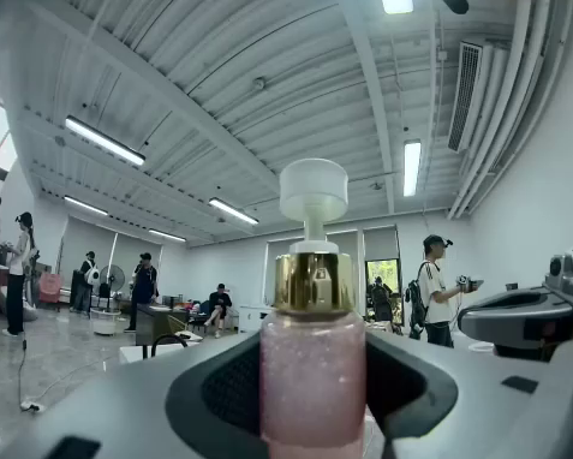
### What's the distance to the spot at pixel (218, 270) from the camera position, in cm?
About 539.0 cm from the camera.

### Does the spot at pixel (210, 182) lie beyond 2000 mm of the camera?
Yes

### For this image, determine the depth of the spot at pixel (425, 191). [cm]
Estimated at 268.9 cm.

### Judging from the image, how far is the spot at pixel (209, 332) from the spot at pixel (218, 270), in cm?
Roughly 192.8 cm in a straight line.

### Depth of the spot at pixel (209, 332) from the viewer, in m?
It's 3.887 m away.

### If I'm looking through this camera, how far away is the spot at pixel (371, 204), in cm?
Approximately 340.4 cm.

